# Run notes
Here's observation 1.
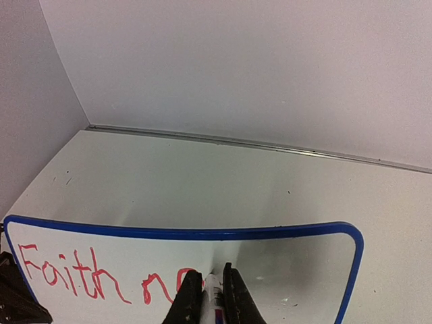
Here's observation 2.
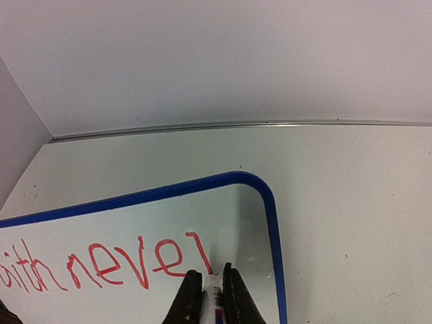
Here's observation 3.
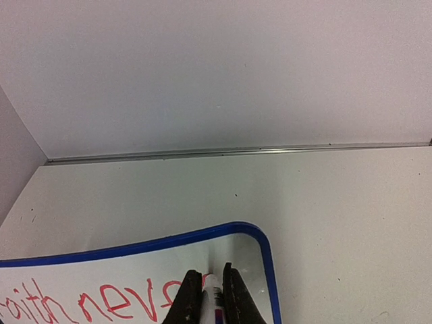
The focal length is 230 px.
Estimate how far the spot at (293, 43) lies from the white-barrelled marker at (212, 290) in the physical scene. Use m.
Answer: Approx. 0.37 m
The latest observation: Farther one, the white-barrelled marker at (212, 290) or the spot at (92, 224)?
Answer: The spot at (92, 224)
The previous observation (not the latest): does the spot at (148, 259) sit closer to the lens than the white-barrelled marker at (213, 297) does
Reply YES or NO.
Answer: NO
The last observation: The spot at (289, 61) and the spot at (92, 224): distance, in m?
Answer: Approx. 0.47 m
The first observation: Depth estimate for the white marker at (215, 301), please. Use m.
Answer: Approx. 0.07 m
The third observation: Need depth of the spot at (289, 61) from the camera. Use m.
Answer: Approx. 0.35 m
